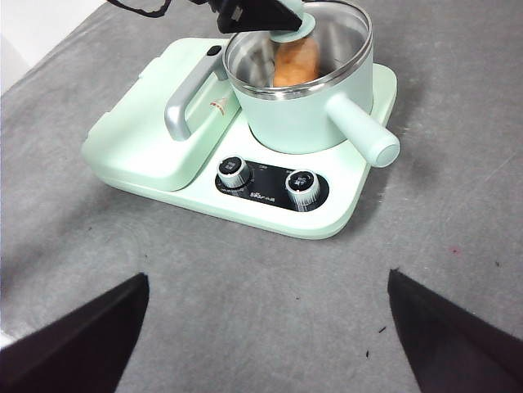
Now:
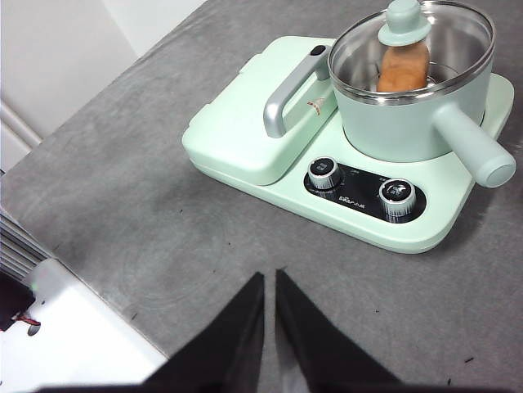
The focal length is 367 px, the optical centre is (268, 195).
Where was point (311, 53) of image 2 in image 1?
[208, 54]
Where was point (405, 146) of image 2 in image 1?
[306, 138]
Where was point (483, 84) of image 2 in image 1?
[366, 74]
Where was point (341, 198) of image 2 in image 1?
[252, 194]
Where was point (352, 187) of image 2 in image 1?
[262, 183]
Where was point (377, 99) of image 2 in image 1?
[274, 94]
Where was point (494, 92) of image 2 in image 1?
[379, 81]
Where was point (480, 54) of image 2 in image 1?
[360, 45]
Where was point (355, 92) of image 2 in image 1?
[253, 90]
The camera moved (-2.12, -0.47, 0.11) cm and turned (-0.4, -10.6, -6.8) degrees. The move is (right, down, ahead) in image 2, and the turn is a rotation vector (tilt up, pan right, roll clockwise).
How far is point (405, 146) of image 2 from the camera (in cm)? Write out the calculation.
Match in image 1: (306, 138)
Lens distortion: small
With the camera's turn undone = (306, 138) rotated by (0.4, 10.6, 6.8) degrees = (384, 142)
Shift in x = 384 - 405 = -21 px
Pixels from centre = 384 - 268 = 116 px
Depth = (focal length * move right - pixels from centre * move ahead) / shift = (367 * (-2.12) - 116 * 0.11) / (-21) = (-778.04 - 12.76) / (-21) = -790.8 / (-21) = 37.7 cm
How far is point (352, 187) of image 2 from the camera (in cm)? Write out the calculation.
Match in image 1: (262, 183)
Lens distortion: small
With the camera's turn undone = (262, 183) rotated by (0.4, 10.6, 6.8) degrees = (332, 184)
Shift in x = 332 - 352 = -20 px
Pixels from centre = 332 - 268 = 64 px
Depth = (focal length * move right - pixels from centre * move ahead) / shift = (367 * (-2.12) - 64 * 0.11) / (-20) = (-778.04 - 7.04) / (-20) = -785.08 / (-20) = 39.3 cm
